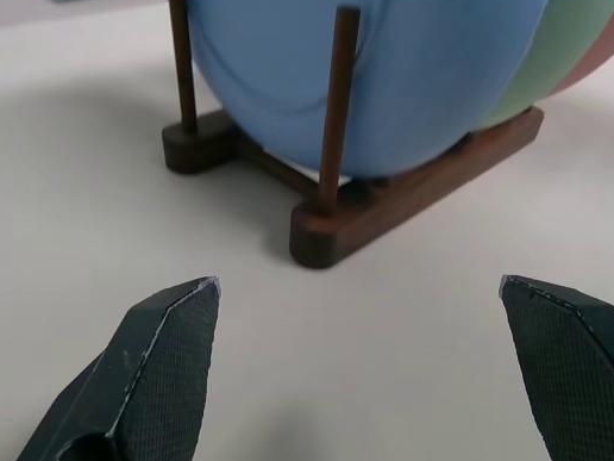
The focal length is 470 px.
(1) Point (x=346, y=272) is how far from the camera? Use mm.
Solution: around 194 millimetres
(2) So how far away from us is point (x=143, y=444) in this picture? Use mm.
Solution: around 62 millimetres
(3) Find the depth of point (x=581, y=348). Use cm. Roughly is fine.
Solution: around 7 centimetres
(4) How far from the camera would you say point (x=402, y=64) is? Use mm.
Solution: around 152 millimetres
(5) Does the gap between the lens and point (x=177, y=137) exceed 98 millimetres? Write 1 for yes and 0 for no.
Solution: 1
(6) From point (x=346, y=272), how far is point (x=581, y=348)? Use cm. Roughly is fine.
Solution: around 13 centimetres
